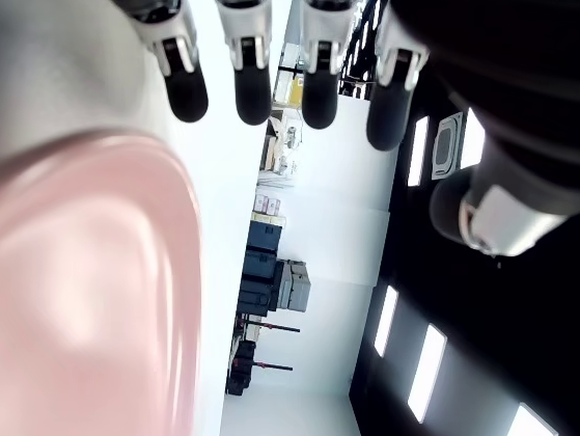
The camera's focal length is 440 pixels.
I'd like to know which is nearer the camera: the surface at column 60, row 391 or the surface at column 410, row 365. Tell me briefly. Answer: The surface at column 60, row 391.
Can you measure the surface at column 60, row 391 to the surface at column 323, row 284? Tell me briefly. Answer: Somewhere around 14.1 feet.
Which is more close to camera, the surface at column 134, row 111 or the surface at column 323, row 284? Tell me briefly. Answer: The surface at column 134, row 111 is nearer.
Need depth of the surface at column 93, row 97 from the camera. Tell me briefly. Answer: Somewhere near 0.3 feet.
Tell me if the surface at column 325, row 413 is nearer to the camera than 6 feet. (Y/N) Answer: N.
